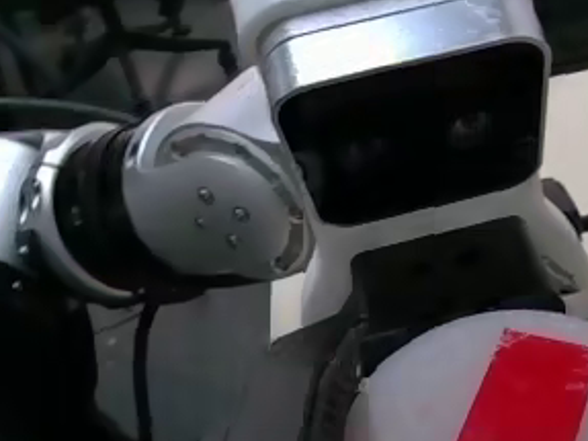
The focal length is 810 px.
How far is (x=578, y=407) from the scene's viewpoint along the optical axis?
77 millimetres

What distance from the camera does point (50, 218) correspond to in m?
0.306

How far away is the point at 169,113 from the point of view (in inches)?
10.65

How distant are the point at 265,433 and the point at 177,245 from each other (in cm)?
21.2

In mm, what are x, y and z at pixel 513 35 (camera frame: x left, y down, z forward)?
(-31, -26, 112)

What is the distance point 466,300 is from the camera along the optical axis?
135 mm

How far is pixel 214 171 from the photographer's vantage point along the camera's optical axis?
0.261 m

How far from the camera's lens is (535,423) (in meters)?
0.077

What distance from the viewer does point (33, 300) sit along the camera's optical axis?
0.321m

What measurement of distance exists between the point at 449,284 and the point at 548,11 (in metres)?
0.049

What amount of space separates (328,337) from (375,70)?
42 mm

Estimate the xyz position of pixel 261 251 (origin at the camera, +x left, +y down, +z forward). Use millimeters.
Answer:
(10, 11, 274)

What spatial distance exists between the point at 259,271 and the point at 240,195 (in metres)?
0.033

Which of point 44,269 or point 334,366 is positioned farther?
point 44,269

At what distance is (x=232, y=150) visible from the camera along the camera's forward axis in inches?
10.15

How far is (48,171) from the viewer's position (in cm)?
31.0

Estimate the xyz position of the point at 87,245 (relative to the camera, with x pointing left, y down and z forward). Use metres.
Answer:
(0.072, 0.009, 0.302)
